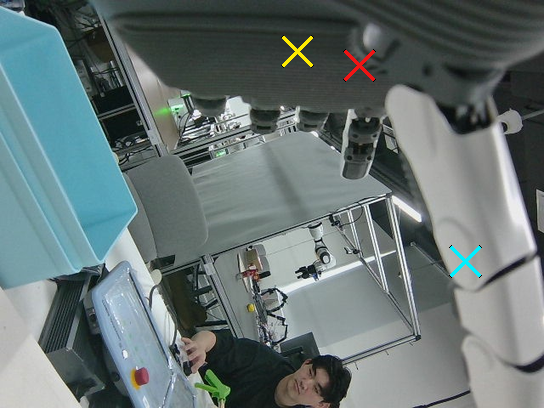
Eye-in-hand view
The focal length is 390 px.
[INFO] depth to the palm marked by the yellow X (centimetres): 7.5
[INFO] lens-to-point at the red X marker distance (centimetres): 7.7
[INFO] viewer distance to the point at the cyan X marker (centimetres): 8.0
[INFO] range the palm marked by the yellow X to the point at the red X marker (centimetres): 1.3
